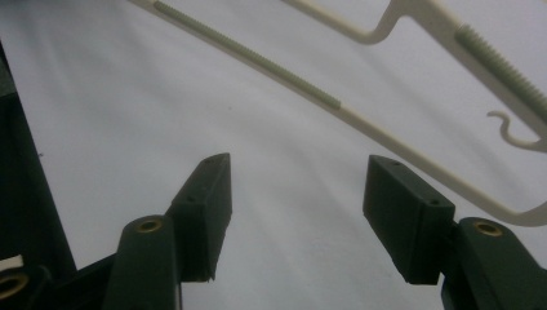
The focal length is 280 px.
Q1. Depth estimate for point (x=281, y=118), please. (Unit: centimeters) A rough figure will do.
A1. Point (x=281, y=118) has a depth from the camera of 23 cm.

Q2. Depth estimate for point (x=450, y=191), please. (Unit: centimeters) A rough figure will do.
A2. Point (x=450, y=191) has a depth from the camera of 21 cm.

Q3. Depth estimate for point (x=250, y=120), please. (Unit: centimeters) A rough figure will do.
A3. Point (x=250, y=120) has a depth from the camera of 23 cm.

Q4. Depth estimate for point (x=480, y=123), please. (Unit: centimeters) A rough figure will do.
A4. Point (x=480, y=123) has a depth from the camera of 23 cm.

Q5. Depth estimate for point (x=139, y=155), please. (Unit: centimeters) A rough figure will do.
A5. Point (x=139, y=155) has a depth from the camera of 21 cm.

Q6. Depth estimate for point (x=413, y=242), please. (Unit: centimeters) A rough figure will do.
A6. Point (x=413, y=242) has a depth from the camera of 7 cm.

